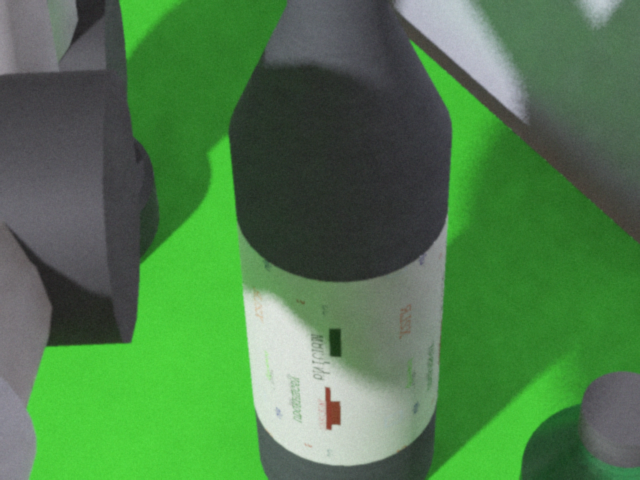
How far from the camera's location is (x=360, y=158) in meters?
0.456

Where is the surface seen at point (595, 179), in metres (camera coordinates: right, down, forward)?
(0.143, -0.031, 0.746)

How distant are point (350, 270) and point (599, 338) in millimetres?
215

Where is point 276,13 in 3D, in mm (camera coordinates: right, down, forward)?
(-25, -130, 828)

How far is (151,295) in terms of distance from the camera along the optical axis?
68.5cm

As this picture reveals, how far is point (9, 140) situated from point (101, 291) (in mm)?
43

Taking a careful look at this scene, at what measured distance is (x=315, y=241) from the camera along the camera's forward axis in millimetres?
476

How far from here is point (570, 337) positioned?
662mm

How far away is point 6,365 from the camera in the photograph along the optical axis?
0.324 m

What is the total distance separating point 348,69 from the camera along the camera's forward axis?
17.48 inches

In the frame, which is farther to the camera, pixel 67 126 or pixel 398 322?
pixel 398 322

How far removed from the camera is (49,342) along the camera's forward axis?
367mm

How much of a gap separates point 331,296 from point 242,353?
0.173 meters

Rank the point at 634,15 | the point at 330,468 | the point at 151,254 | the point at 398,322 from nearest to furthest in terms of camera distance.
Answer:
the point at 398,322, the point at 330,468, the point at 634,15, the point at 151,254

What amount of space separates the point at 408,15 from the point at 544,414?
29.8 cm

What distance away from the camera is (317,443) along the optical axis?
1.842 feet

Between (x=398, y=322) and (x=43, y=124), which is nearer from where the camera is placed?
(x=43, y=124)

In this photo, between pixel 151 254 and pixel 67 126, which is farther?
pixel 151 254

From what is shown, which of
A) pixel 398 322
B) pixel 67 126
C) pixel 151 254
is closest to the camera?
pixel 67 126

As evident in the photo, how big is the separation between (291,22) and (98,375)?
0.260 metres

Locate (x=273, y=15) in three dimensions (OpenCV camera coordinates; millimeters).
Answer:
(-27, -129, 827)

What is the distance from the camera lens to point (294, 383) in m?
0.539

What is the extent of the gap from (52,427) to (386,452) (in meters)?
0.158
